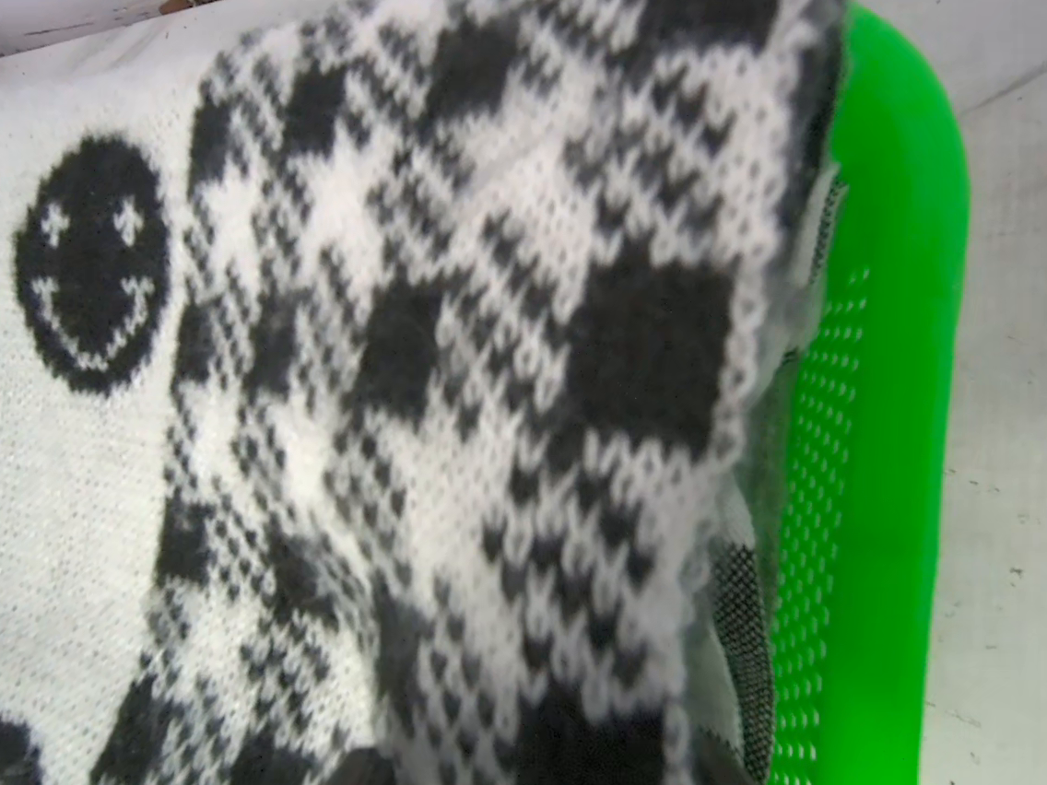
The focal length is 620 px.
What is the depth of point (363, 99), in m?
0.108
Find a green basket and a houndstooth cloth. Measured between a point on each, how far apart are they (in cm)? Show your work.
Green basket: pixel (874, 377), depth ≈ 14.0 cm
Houndstooth cloth: pixel (296, 327), depth ≈ 11.6 cm
Gap in the image plane ≈ 12.2 cm
Depth gap = 14.0 - 11.6 = 2.4 cm
Distance = √(gap in the image plane² + depth gap²) = √(12.2² + 2.4²) = 12.4 cm
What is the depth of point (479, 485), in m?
0.086
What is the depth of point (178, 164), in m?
0.145
